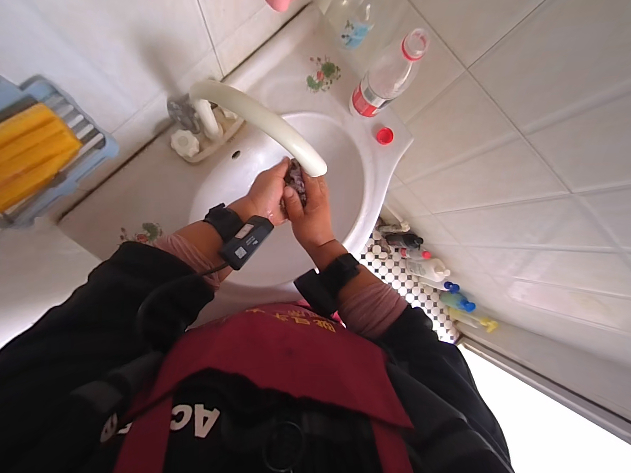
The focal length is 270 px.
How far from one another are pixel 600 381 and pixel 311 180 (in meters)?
1.029

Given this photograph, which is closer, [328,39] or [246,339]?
[246,339]

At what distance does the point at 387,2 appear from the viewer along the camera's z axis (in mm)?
467

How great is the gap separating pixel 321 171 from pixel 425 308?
1326mm

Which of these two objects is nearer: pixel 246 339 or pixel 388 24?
pixel 246 339

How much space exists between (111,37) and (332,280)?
1.250 ft

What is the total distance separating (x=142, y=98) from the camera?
0.381m

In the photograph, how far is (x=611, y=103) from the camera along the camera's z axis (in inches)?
14.52

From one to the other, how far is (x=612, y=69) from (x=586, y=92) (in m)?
0.038

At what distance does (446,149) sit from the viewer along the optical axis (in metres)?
0.651

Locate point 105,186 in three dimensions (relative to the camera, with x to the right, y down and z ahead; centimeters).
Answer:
(-35.3, -8.5, 45.4)

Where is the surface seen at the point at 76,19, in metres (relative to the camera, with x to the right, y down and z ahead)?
(-0.218, -0.199, 0.247)

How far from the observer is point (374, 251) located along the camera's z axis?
1.386 m

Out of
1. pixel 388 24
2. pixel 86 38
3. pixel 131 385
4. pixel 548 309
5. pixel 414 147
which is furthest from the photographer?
pixel 548 309

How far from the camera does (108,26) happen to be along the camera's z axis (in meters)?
0.271

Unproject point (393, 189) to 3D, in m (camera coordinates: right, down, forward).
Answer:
(0.296, -0.177, 1.020)

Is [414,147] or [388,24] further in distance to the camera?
[414,147]

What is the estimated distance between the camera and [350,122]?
542 mm

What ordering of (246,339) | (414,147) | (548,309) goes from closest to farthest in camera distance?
(246,339), (414,147), (548,309)

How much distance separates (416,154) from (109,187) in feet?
2.361

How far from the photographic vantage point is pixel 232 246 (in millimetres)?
319

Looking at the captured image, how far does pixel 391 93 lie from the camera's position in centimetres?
41.5

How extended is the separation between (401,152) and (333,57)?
0.231 meters
